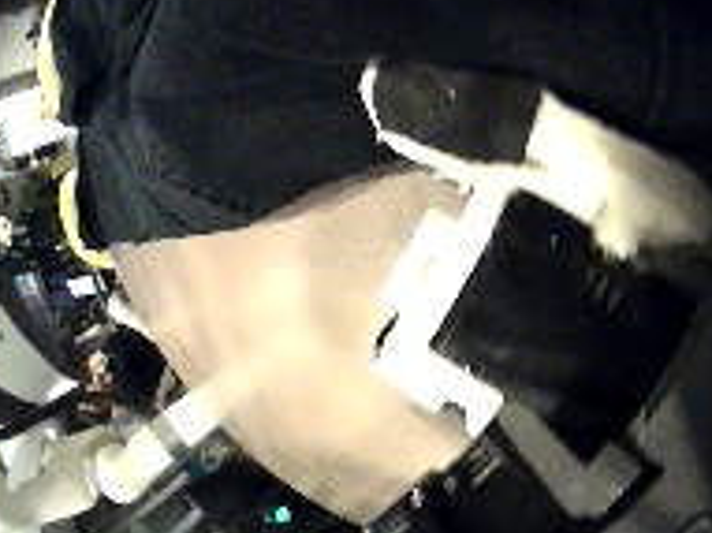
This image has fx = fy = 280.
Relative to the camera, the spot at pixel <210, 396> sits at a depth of 34 centimetres.
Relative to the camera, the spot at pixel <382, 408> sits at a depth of 12 centimetres.
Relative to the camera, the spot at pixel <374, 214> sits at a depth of 8 centimetres.
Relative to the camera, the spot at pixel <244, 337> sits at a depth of 18 centimetres.
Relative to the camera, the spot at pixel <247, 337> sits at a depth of 17 centimetres.
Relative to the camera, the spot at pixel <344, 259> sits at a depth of 10 centimetres.
